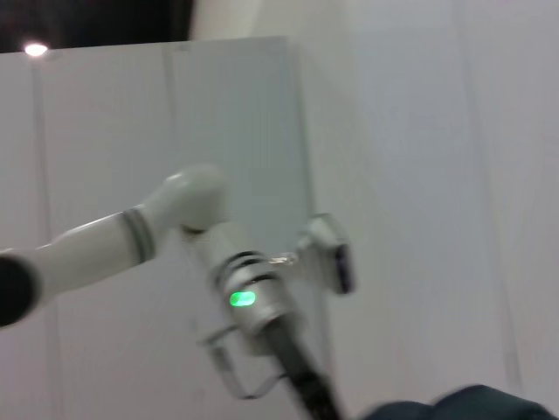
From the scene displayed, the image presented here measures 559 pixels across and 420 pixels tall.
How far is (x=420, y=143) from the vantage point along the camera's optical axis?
0.925m

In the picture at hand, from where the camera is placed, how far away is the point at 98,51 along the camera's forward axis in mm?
1613

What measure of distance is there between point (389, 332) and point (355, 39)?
0.633m

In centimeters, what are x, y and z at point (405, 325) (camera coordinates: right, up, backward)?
(23.9, -22.5, -105.4)

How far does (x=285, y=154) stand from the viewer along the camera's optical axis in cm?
163.1

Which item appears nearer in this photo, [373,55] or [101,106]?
[373,55]

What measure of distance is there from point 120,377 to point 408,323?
0.873m

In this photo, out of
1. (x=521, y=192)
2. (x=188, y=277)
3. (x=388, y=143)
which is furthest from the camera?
(x=188, y=277)

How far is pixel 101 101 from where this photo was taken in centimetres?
159.9

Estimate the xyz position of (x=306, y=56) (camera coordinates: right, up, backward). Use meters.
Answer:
(0.058, 0.438, -1.497)

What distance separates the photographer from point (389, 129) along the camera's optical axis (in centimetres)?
103.7

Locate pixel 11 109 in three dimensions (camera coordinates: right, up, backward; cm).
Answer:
(-80.2, 29.9, -156.5)

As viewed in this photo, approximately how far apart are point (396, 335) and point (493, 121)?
537mm

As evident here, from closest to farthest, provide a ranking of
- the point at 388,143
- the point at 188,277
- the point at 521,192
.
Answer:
the point at 521,192, the point at 388,143, the point at 188,277

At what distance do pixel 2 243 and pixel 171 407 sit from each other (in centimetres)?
66.5

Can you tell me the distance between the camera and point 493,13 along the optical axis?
2.310ft

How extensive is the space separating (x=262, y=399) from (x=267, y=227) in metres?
0.497

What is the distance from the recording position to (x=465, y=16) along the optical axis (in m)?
0.763

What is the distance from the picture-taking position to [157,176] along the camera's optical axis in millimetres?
1588

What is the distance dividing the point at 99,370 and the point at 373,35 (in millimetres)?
1141

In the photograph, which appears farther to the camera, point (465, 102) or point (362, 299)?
point (362, 299)

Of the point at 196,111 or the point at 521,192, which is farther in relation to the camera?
the point at 196,111

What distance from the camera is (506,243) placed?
0.728 m
